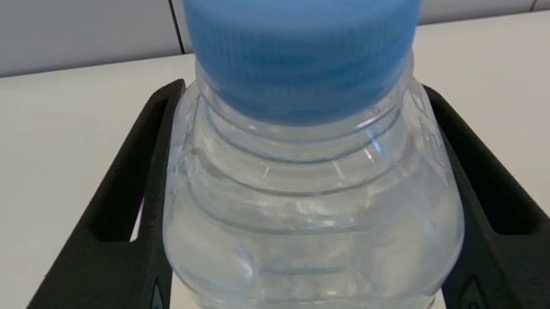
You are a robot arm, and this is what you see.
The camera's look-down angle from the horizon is 53 degrees.
